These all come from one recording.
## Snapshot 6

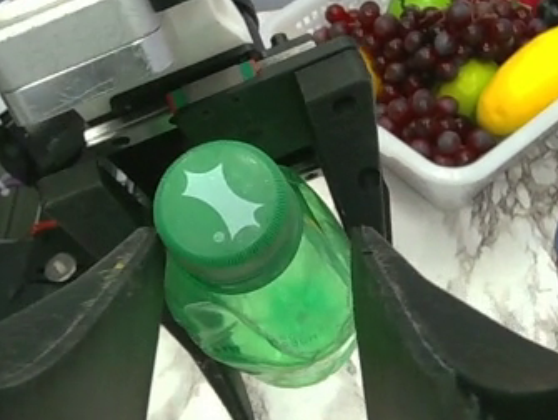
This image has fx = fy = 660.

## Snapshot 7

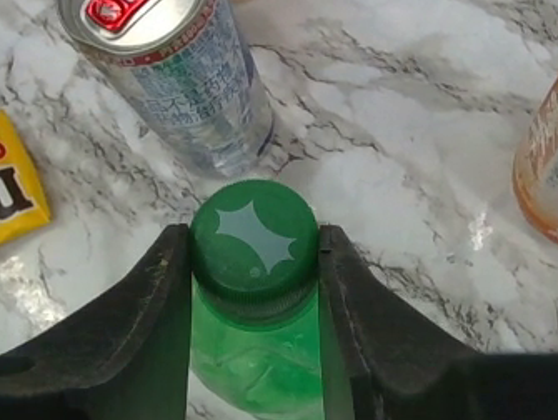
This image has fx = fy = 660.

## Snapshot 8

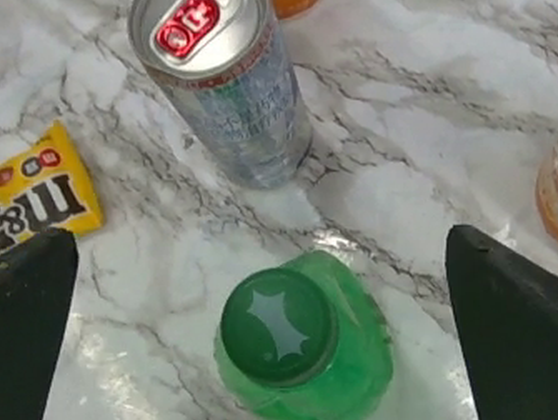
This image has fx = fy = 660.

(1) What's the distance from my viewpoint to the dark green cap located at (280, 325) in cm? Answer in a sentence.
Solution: Its depth is about 16.4 cm.
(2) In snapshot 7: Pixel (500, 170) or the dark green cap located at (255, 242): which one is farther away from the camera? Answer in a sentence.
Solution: The farther one is pixel (500, 170).
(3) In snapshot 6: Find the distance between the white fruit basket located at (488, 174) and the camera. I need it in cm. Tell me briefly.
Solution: 47.3 cm.
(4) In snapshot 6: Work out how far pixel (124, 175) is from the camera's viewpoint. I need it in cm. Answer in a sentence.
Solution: I'd say 21.8 cm.
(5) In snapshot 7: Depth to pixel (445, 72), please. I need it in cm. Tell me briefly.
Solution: Depth: 32.0 cm.
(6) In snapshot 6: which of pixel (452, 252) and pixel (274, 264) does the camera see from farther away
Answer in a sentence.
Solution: Pixel (452, 252) sits farther back.
